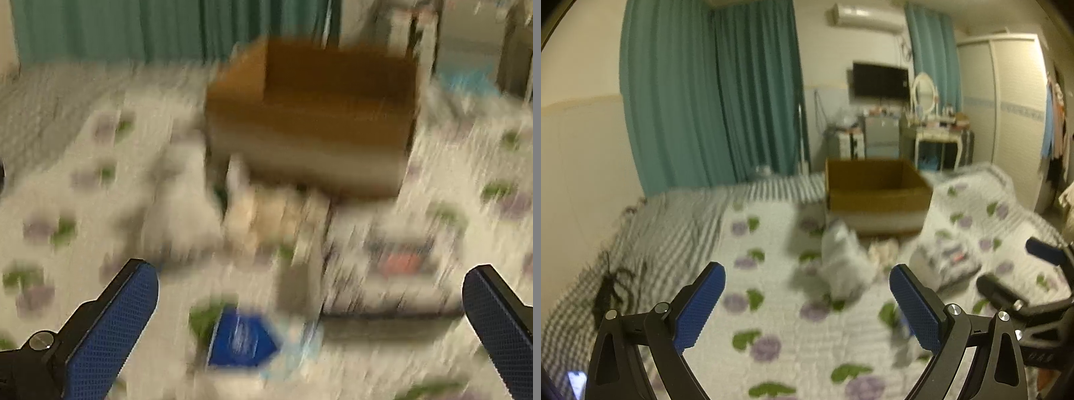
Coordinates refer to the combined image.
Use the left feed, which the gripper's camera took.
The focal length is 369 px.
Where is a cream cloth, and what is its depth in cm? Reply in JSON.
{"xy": [265, 217], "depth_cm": 33.6}
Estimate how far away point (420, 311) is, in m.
0.24
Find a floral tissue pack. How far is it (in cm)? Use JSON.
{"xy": [390, 270], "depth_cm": 25.1}
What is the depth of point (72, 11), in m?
1.02
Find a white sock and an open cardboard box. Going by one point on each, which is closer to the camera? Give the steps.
White sock: pixel (175, 211), depth ≈ 27.8 cm
Open cardboard box: pixel (313, 128), depth ≈ 35.6 cm
Depths: 27.8 < 35.6
Closer: white sock
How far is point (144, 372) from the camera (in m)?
0.21
